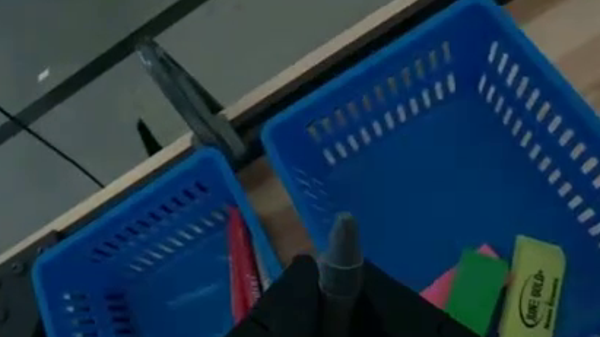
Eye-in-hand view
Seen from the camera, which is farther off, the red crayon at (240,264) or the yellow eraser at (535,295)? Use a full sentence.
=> In this photo, of the red crayon at (240,264) and the yellow eraser at (535,295), the more distant one is the red crayon.
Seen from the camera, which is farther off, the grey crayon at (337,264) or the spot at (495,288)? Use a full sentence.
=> In this photo, of the grey crayon at (337,264) and the spot at (495,288), the more distant one is the spot at (495,288).
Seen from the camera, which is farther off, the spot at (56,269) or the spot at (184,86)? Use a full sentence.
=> In this photo, of the spot at (56,269) and the spot at (184,86), the more distant one is the spot at (184,86).
